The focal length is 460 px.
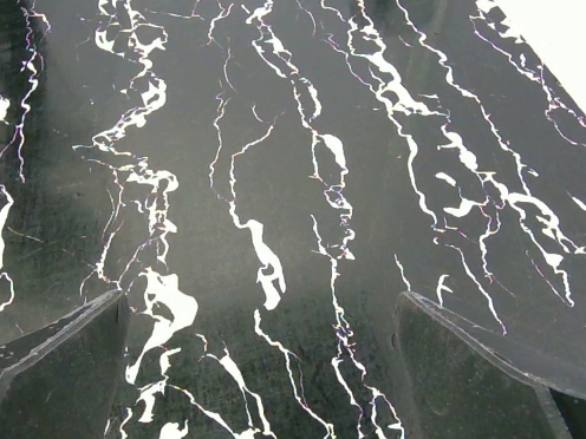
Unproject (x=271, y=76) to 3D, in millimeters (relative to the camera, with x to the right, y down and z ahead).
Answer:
(-15, -95, 311)

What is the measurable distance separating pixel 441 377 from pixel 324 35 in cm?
27.5

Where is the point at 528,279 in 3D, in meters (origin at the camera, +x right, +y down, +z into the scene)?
(0.116, 0.030, 0.232)

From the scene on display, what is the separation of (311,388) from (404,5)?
0.920ft

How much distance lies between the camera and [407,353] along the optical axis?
0.140 m

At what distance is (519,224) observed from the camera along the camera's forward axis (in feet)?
0.815

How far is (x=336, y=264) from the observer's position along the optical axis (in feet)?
0.779

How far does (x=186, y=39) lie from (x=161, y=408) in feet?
0.829

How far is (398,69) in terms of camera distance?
1.020 ft

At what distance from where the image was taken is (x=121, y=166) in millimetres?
274

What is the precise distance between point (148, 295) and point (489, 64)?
0.258 meters

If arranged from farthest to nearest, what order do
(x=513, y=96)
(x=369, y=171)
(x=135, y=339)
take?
(x=513, y=96) > (x=369, y=171) > (x=135, y=339)

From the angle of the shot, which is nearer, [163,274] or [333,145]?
[163,274]

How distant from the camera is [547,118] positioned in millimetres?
287

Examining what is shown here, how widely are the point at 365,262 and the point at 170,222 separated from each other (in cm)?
10.7

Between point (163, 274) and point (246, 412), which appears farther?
point (163, 274)

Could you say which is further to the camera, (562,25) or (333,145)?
(562,25)

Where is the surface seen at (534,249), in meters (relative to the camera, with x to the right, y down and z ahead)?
(0.122, 0.016, 0.241)

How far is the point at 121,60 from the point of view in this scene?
0.324 m

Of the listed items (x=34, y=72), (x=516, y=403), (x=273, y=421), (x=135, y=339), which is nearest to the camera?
(x=516, y=403)

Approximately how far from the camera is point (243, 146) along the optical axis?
27.9 cm

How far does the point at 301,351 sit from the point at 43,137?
21.3cm

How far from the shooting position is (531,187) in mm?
261
